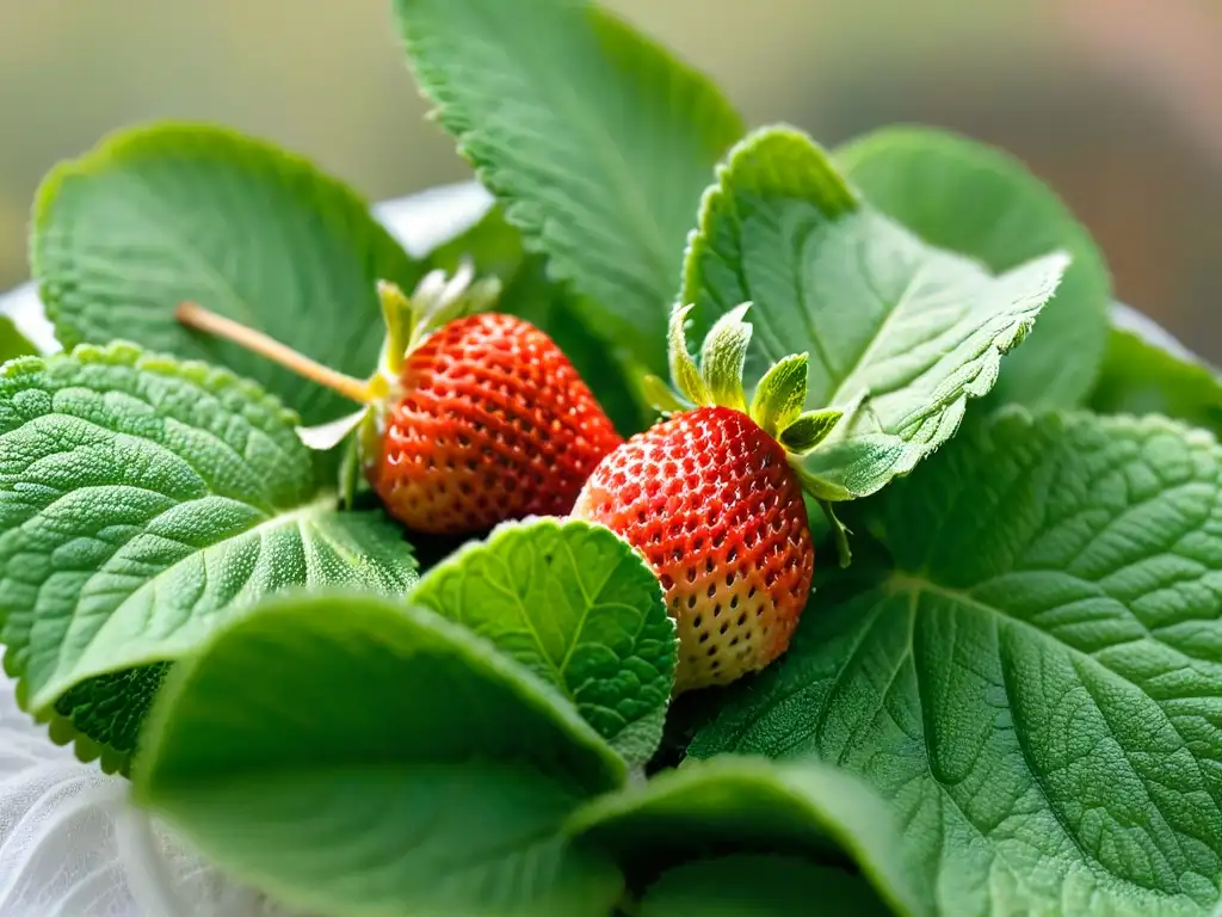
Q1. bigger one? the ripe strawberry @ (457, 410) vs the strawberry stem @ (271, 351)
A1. The ripe strawberry comes out bigger.

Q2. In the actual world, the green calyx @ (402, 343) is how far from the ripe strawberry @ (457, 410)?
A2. Around 0.013 metres, point to point.

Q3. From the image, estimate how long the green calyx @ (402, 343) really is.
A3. I'd guess 0.027 metres.

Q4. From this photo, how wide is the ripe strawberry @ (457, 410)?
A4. My estimate is 0.028 metres.

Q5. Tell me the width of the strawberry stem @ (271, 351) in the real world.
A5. Close to 0.002 metres.

